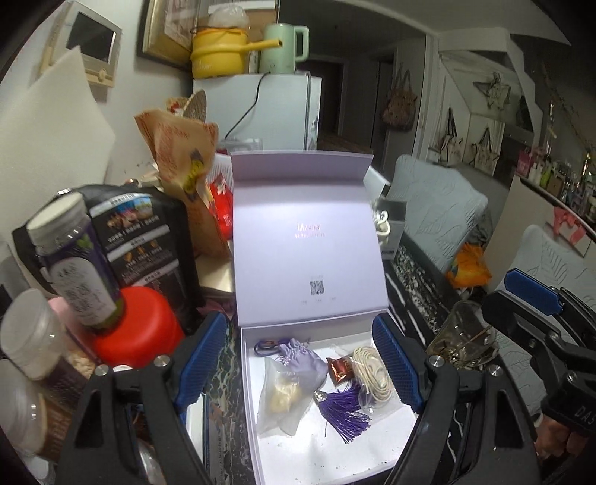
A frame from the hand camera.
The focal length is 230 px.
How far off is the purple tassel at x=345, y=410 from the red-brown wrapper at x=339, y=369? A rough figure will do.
6 cm.
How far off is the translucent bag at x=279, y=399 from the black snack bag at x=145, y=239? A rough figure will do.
26 cm.
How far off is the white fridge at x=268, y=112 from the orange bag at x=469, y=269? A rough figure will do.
146 cm.
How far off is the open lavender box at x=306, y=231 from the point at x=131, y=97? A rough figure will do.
57 cm.
